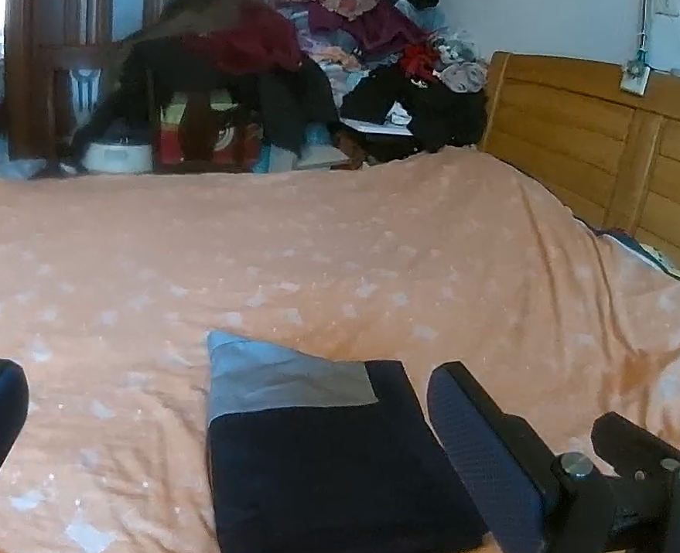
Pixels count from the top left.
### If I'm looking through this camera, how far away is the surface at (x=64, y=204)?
The surface at (x=64, y=204) sits 100.1 cm from the camera.

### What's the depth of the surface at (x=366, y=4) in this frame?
The surface at (x=366, y=4) appears at a camera distance of 173.0 cm.

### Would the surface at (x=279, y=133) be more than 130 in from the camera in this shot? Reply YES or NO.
NO.

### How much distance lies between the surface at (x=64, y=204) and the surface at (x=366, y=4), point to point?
The segment joining the surface at (x=64, y=204) and the surface at (x=366, y=4) has a length of 142.9 cm.

